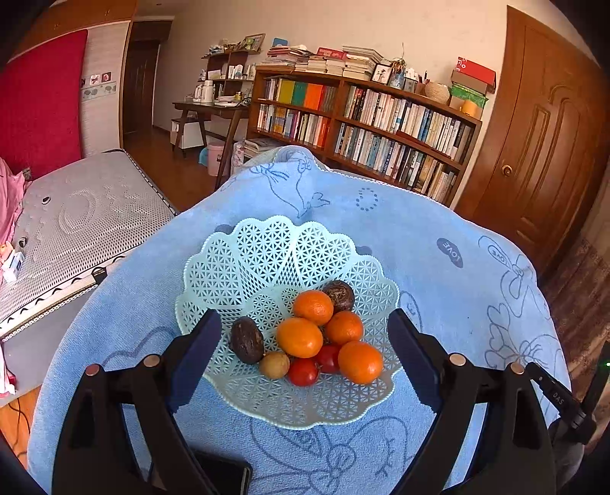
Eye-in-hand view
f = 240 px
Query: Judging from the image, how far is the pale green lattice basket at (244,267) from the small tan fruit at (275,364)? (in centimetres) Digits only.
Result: 11.1
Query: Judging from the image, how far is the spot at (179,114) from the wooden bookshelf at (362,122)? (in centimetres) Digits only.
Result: 327.1
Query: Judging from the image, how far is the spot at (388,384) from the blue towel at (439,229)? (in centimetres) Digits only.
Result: 40.3
